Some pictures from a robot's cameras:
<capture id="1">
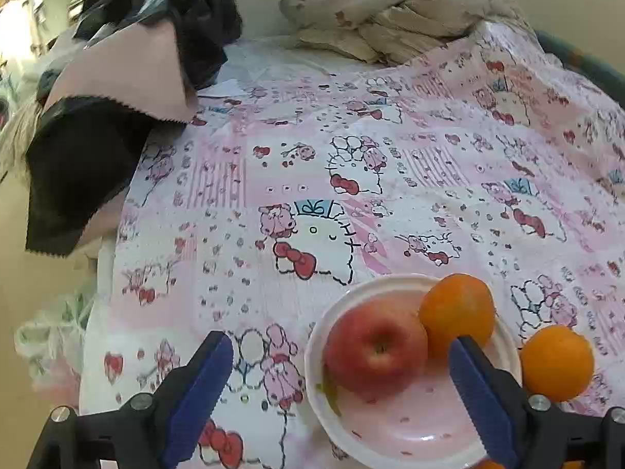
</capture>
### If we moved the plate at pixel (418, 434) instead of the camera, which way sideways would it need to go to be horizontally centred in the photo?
left

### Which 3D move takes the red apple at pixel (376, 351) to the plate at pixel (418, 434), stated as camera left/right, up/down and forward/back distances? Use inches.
right: 1.7 inches, down: 3.4 inches, forward: 0.5 inches

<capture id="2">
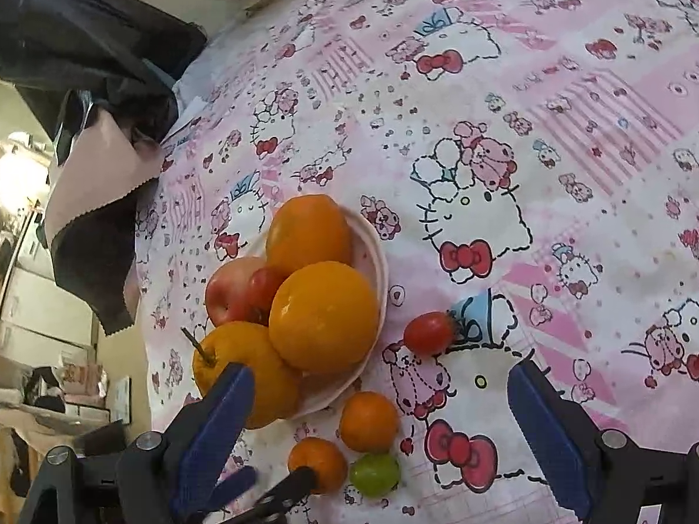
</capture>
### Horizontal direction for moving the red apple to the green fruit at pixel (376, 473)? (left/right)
right

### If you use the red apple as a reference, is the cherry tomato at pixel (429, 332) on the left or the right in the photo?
right

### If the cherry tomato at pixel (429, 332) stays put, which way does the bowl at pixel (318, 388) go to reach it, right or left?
right

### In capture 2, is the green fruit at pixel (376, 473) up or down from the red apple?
down

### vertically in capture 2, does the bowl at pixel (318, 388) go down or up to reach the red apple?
up

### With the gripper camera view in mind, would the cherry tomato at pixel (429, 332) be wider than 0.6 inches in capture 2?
yes

